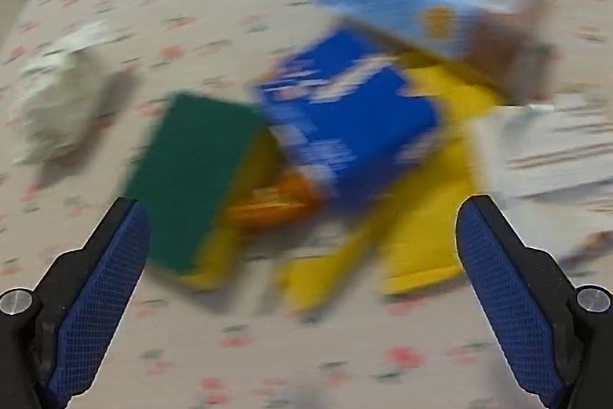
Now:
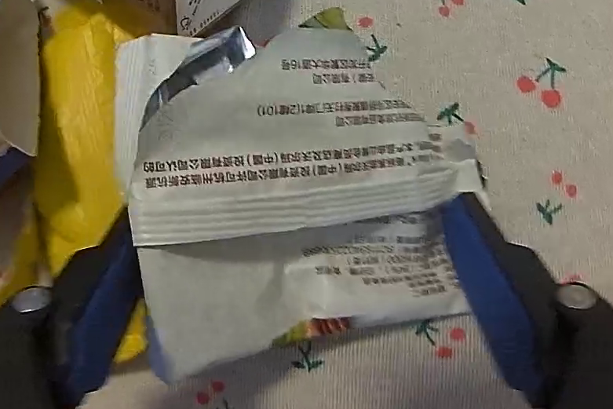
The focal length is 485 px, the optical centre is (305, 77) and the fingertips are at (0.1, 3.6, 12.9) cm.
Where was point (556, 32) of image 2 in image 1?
out of view
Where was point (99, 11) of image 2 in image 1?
[437, 64]
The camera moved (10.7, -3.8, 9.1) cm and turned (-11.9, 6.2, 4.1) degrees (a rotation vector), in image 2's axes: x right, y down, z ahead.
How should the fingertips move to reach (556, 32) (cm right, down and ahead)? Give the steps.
Match in image 1: out of view, so can't triangulate
Depth ≈ 13.6 cm
Right of the camera ≈ 7.8 cm
Down from the camera ≈ -1.4 cm
Offset = (right, down, depth) − fingertips = (7.8, -1.4, 13.6) − (0.1, 3.6, 12.9) = (7.7, -5.0, 0.7) cm
If I closed now, would that point be between the fingertips? no
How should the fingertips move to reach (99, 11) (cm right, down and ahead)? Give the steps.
Match in image 1: (437, 64)
Lens distortion: too large to triangulate
Depth ≈ 15.1 cm
Right of the camera ≈ -6.9 cm
Down from the camera ≈ -2.2 cm
Offset = (right, down, depth) − fingertips = (-6.9, -2.2, 15.1) − (0.1, 3.6, 12.9) = (-7.0, -5.8, 2.2) cm
If I closed now, would that point be between the fingertips? no
